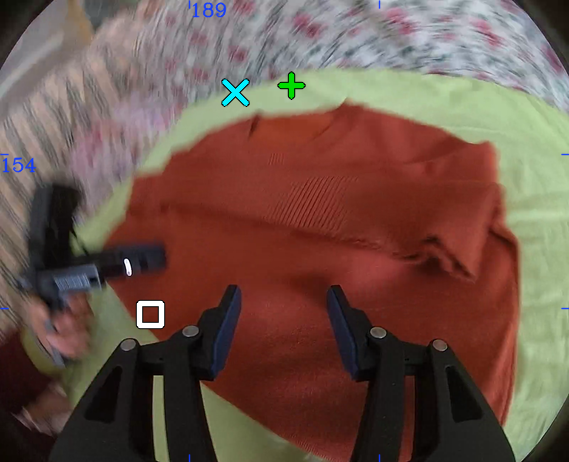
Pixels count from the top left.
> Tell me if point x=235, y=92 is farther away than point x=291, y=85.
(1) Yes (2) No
(1)
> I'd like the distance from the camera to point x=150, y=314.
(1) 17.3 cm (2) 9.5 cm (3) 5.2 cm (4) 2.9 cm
(1)
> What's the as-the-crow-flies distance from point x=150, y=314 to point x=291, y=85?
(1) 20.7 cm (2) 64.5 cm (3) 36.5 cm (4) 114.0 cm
(3)
